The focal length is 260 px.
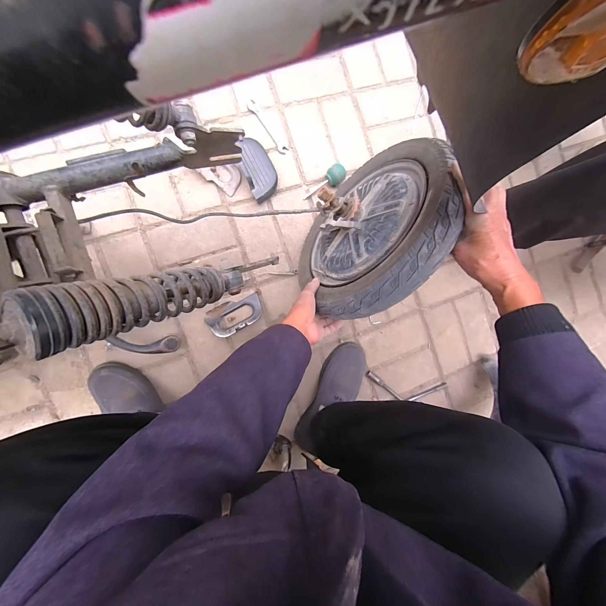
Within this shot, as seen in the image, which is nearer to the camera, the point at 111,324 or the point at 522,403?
the point at 111,324

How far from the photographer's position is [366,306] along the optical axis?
0.408 meters

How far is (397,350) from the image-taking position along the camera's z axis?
2.322 ft

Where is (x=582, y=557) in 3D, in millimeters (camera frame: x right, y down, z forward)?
(211, 192, 198)

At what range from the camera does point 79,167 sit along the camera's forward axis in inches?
13.71

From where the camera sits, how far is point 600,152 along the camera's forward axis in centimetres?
40.4

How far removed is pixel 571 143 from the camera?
790mm

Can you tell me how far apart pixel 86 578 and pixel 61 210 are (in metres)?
0.392

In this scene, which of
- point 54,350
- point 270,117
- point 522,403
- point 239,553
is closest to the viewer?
point 239,553

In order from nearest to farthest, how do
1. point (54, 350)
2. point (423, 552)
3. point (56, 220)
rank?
point (54, 350)
point (423, 552)
point (56, 220)

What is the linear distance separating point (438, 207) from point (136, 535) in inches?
17.53

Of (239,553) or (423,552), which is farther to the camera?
(423,552)

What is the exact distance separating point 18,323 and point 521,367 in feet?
1.515

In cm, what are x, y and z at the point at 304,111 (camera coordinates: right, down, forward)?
(0.5, -49.1, 67.5)

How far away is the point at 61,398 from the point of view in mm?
586

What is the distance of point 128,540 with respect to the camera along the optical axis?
17.5 cm

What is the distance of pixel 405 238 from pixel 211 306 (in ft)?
1.476

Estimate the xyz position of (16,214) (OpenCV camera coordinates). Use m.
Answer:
(-0.374, -0.115, 0.343)

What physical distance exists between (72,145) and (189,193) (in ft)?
0.851

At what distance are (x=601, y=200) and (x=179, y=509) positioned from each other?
663 millimetres

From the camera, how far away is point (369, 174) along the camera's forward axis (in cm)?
55.1

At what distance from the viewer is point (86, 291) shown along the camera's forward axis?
19.2 cm

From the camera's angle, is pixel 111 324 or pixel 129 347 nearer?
pixel 111 324
